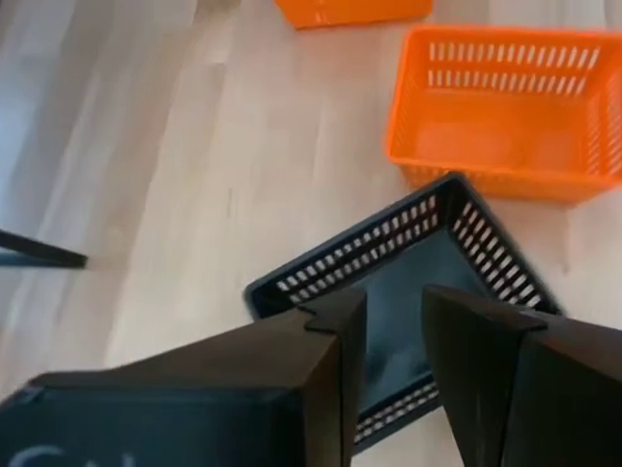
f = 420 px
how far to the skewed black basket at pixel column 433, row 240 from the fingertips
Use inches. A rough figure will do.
roughly 8 in
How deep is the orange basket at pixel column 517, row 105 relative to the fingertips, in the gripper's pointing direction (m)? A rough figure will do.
Approx. 0.26 m.
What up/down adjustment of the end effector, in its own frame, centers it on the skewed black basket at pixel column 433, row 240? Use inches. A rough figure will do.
The gripper should go 2 in down.
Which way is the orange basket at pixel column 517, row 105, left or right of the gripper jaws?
For the orange basket at pixel column 517, row 105, it's right.
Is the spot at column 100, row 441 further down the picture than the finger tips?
Yes.
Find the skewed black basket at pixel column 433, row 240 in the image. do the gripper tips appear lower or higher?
The gripper tips are lower in the image.
